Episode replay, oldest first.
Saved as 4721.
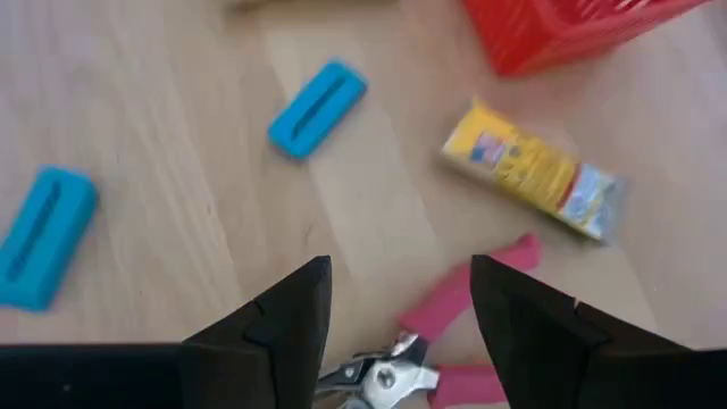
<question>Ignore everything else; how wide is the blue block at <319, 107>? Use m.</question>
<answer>0.024 meters</answer>
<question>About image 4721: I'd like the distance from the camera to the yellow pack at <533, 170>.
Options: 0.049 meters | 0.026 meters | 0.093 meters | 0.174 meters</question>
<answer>0.174 meters</answer>
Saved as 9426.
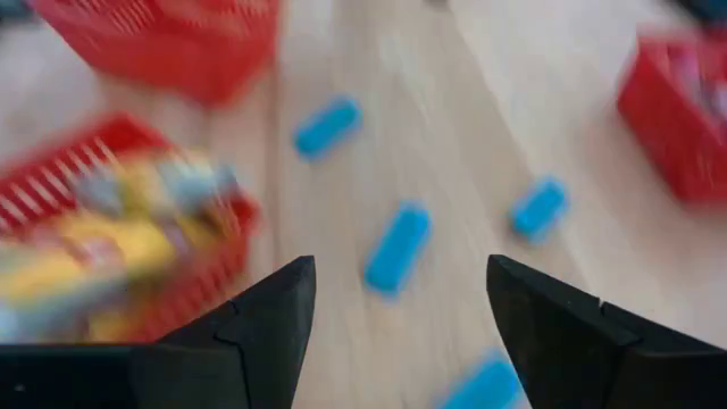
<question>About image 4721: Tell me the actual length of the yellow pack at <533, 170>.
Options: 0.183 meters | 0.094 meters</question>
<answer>0.094 meters</answer>
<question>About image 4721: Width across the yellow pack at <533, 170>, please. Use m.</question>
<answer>0.030 meters</answer>
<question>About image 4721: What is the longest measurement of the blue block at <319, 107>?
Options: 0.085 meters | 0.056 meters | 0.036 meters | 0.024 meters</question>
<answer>0.056 meters</answer>
